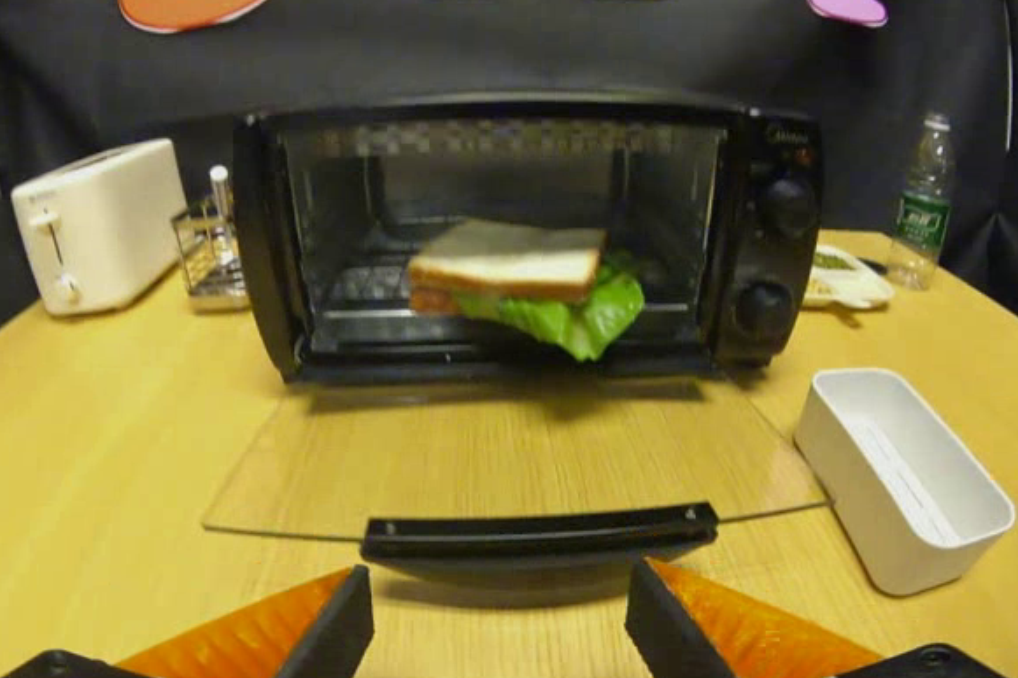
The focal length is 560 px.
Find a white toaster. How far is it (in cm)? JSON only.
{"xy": [97, 209], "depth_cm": 38.2}
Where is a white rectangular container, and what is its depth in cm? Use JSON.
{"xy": [922, 507], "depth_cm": 21.7}
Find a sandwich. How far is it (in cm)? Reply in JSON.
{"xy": [533, 279], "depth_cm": 30.0}
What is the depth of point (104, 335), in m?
0.401
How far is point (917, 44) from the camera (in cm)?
56.3
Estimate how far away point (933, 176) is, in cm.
40.1
